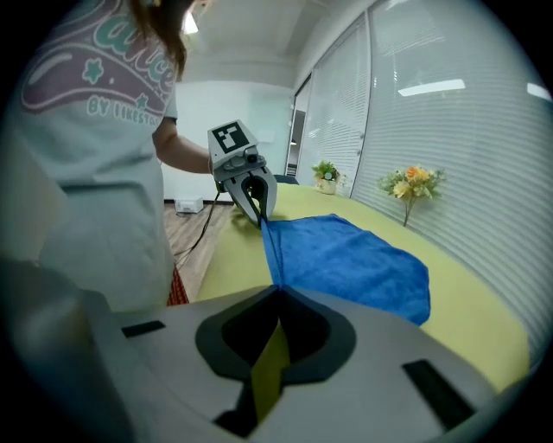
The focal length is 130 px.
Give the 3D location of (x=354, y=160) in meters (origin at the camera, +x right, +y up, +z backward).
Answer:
(0.434, 0.351, -0.654)

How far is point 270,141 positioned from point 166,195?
2.401 m

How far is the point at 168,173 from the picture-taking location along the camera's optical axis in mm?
2071

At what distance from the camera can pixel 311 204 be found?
455 mm

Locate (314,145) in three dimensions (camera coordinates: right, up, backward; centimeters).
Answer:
(34.9, 75.9, -118.7)

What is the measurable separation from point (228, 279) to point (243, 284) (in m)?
0.019

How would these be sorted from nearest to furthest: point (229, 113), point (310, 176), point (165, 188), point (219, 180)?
point (219, 180) < point (310, 176) < point (229, 113) < point (165, 188)

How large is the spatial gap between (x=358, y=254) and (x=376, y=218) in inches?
13.66

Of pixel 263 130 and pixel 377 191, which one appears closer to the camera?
pixel 377 191

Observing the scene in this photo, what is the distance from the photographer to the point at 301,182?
4.884ft

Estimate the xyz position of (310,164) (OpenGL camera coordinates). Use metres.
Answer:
(0.320, 0.578, -1.259)

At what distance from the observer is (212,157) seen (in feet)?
0.645

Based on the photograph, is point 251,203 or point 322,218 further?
point 322,218

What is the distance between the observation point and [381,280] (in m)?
0.135

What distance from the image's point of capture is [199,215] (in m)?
2.026

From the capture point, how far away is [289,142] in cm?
224.6

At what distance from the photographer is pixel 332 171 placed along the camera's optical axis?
0.632 m

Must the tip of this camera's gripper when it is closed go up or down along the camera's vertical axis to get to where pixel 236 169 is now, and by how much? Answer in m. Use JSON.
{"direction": "up", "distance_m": 0.151}

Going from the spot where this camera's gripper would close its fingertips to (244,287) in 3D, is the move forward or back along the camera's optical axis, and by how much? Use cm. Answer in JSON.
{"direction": "forward", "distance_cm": 2.4}

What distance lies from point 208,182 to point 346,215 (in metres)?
2.579

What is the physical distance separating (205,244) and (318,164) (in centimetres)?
137.5

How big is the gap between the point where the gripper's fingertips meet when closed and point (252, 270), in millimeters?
56

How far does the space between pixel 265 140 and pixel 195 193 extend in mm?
1704

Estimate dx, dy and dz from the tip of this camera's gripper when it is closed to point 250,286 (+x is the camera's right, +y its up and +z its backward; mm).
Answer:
(-25, -18, -25)

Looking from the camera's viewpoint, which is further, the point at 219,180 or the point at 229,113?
the point at 229,113

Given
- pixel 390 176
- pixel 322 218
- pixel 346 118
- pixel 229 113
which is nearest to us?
pixel 322 218

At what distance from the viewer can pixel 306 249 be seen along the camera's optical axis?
0.602ft
